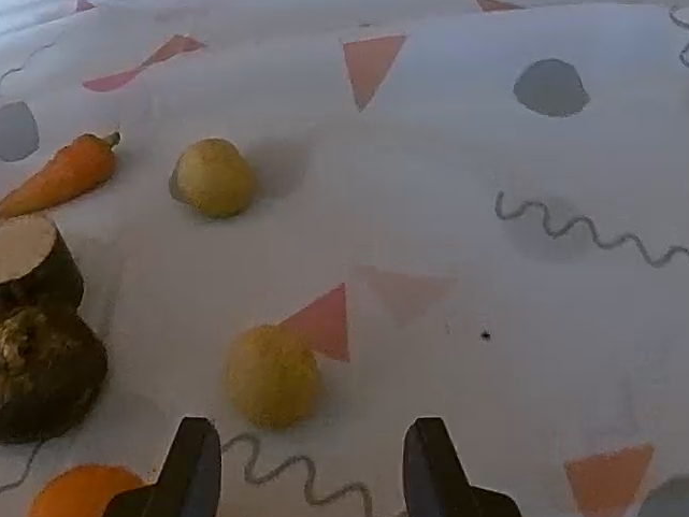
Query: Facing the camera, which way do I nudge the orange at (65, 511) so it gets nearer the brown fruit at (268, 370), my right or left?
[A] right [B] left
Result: [B] left
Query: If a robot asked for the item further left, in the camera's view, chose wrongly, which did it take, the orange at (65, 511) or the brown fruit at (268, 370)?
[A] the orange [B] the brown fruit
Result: [B] the brown fruit
